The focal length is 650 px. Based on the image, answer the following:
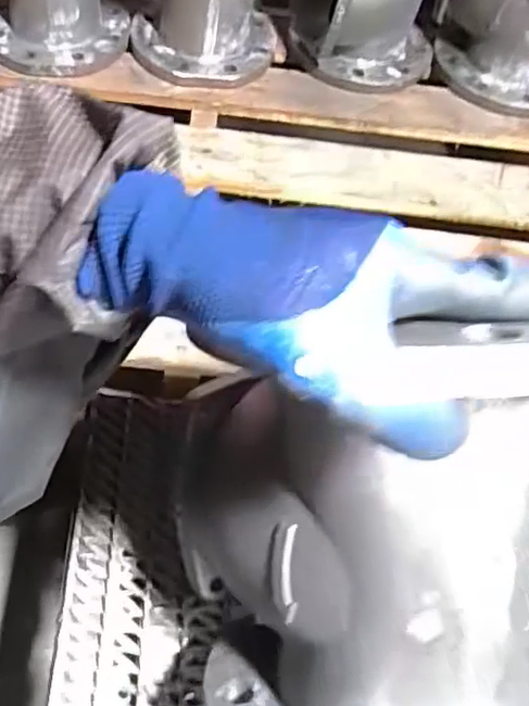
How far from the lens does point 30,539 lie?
660 millimetres

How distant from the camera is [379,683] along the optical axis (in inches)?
13.04

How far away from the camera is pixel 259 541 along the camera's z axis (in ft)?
1.147

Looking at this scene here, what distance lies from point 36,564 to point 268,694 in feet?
1.156

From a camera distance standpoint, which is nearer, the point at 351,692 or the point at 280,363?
the point at 280,363

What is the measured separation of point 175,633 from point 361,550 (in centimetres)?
21.6

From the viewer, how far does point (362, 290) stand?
0.232 metres

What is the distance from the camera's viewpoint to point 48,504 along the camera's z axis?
66.9cm

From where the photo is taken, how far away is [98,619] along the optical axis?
0.463m

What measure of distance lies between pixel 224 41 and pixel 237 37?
0.82 inches

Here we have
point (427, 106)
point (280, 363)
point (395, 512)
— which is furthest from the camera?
point (427, 106)

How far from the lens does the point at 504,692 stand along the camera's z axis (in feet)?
1.126

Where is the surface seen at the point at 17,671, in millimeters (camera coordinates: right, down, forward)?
(-234, 297, 608)

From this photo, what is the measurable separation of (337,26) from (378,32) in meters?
0.068

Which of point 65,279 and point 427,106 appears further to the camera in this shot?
point 427,106

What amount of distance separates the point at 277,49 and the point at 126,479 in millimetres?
721

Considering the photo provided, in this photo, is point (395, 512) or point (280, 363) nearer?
point (280, 363)

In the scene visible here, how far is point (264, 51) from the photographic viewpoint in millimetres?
928

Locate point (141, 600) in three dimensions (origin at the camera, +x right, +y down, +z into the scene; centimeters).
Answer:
(-9.1, 17.6, 47.8)

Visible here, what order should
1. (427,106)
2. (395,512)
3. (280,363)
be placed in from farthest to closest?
(427,106), (395,512), (280,363)

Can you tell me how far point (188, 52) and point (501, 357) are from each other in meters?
0.800

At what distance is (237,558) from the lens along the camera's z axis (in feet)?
1.221

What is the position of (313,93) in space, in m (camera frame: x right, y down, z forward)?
(0.064, -0.364, 0.909)
